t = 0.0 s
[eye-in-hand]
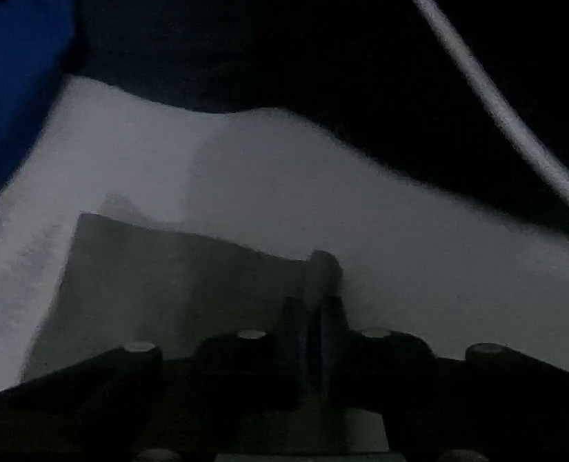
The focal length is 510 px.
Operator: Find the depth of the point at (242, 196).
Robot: About 0.191 m.
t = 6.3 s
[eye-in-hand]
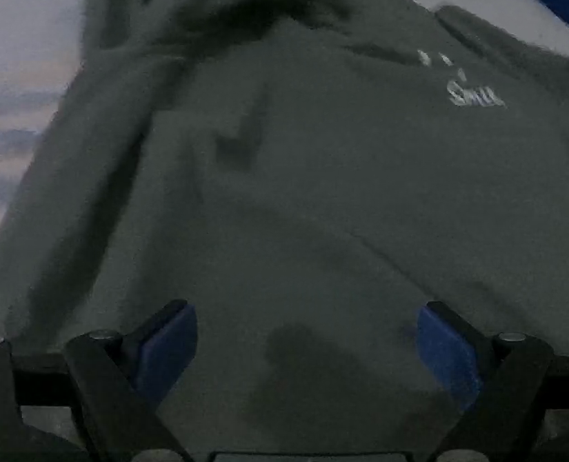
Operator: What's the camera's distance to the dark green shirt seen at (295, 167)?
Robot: About 0.246 m.
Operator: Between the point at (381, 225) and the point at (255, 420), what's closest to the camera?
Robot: The point at (255, 420).
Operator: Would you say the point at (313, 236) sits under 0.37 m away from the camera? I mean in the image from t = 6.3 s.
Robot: Yes.
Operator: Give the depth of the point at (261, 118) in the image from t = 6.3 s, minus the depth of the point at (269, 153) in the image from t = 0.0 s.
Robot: 0.064 m.
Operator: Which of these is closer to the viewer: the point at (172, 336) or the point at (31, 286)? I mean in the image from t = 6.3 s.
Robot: The point at (172, 336).
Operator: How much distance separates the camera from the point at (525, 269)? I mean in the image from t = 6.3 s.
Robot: About 0.229 m.
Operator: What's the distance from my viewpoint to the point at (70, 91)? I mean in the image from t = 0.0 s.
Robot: About 0.247 m.
